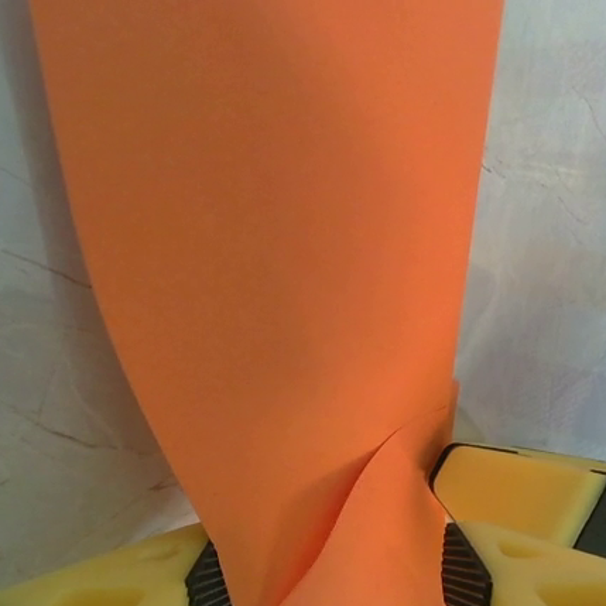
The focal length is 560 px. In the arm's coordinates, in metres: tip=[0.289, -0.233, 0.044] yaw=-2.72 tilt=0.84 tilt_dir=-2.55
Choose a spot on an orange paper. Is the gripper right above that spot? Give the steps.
Orange paper: pixel (271, 158)
Spot straight below the gripper: (248, 495)
Error right in the image ≈ 0.009 m
Error up in the image ≈ 0.063 m
Image right, in the arm's axes = (cos(yaw), sin(yaw)) = (cos(-2.72), sin(-2.72)) = (-0.912, -0.409)
Image up, in the arm's axes = (-sin(yaw), cos(yaw)) = (0.409, -0.912)
Move = error right × image right + error up × image up = 0.009 × (-0.912, -0.409) + 0.063 × (0.409, -0.912) = (0.018, -0.061) m
Target = tip + move = (0.289, -0.233) + (0.018, -0.061) = (0.307, -0.294) m
Length of the move = √(0.018² + (-0.061)²) = 0.064 m
Lined up (within 0.02 m)? 0.064 ≥ 0.02, so no
